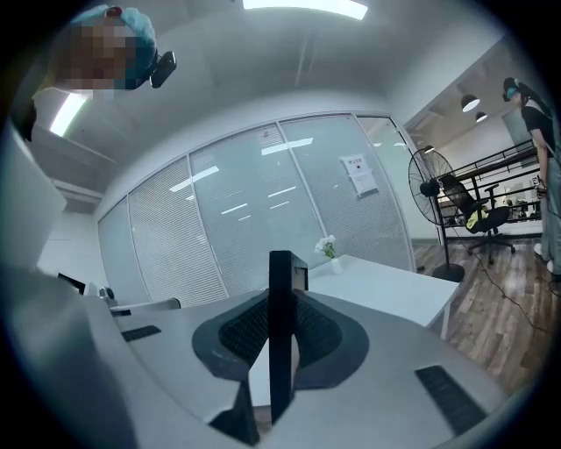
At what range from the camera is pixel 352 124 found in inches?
55.58

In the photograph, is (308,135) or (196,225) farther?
(308,135)

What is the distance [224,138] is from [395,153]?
2.36m

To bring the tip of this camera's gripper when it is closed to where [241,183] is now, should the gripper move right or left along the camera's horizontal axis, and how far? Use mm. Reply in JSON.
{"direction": "left", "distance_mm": 397}

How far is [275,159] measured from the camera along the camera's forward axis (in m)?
1.29

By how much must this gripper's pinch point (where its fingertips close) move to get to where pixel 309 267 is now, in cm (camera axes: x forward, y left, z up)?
(110.7, -26.8, -35.5)

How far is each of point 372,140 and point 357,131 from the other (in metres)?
0.24

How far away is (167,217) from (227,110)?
4.884ft

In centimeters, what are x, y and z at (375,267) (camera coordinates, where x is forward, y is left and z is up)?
(72.5, -59.5, -26.8)

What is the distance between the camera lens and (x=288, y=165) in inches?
50.69

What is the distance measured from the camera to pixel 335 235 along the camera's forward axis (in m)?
1.26

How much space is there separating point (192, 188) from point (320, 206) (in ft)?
4.37

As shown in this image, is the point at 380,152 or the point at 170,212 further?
the point at 380,152

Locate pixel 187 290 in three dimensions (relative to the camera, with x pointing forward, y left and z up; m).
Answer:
(1.118, 0.989, -0.681)

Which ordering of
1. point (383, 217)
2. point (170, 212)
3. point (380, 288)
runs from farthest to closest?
1. point (383, 217)
2. point (170, 212)
3. point (380, 288)

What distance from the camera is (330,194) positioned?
50.95 inches

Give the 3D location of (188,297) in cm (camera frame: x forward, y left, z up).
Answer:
(111.2, 98.9, -76.1)

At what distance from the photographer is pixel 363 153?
4.504 feet

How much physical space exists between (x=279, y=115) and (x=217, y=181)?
43.08 inches

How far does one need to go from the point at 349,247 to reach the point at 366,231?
0.914ft

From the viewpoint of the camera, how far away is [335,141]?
135.8 centimetres

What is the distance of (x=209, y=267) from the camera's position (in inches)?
45.53

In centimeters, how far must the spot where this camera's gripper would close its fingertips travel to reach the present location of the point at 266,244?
112.3

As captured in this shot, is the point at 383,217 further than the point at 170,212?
Yes

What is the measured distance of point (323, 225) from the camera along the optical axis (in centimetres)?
124.7

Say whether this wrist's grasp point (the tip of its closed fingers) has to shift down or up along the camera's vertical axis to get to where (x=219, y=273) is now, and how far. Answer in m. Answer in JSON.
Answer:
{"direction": "down", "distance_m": 0.407}

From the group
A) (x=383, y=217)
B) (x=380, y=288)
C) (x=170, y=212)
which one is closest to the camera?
(x=380, y=288)
